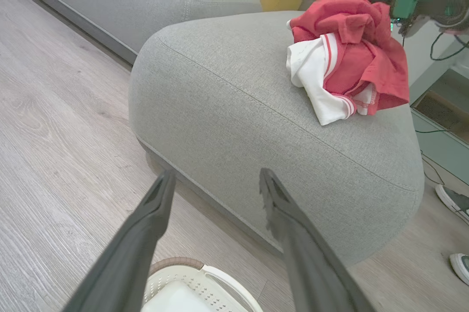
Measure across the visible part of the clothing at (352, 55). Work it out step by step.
Real size ≈ 15.6 cm
Edge pixels: (288, 69), (401, 45)
Size in pixels = √((401 - 288)² + (69 - 45)²) = 116 px
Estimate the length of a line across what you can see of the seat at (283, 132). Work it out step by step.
Real size ≈ 51.9 cm
Edge pixels: (163, 29), (399, 231)
Size in pixels = √((399 - 163)² + (231 - 29)²) = 311 px
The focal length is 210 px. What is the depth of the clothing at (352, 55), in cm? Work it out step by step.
Distance from the camera = focal length · real size / size in pixels = 210 · 15.6 / 116 = 28.2 cm
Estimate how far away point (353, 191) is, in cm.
29.1
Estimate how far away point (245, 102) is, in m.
0.321
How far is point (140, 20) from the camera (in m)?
0.677
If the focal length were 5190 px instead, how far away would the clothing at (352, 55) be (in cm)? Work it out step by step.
Distance from the camera = focal length · real size / size in pixels = 5190 · 15.6 / 116 = 698.0 cm
